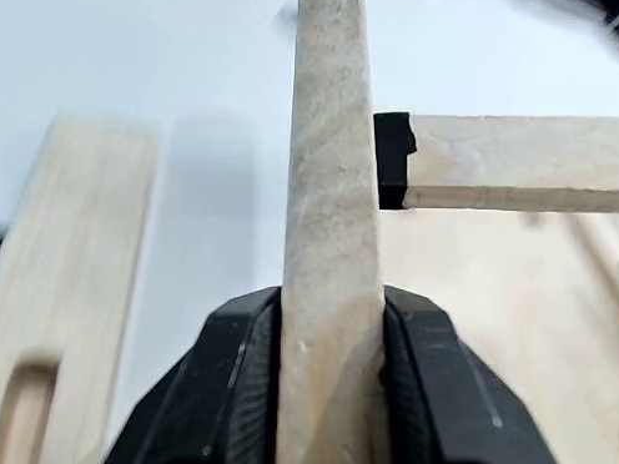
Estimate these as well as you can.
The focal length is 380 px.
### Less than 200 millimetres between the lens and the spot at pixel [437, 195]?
yes

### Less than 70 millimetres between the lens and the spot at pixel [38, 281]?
no

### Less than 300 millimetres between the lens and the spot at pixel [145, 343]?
yes

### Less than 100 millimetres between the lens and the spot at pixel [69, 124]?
no

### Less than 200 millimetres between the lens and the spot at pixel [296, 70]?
yes

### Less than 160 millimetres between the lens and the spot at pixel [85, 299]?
yes

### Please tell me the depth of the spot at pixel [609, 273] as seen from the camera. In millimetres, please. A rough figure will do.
225 millimetres

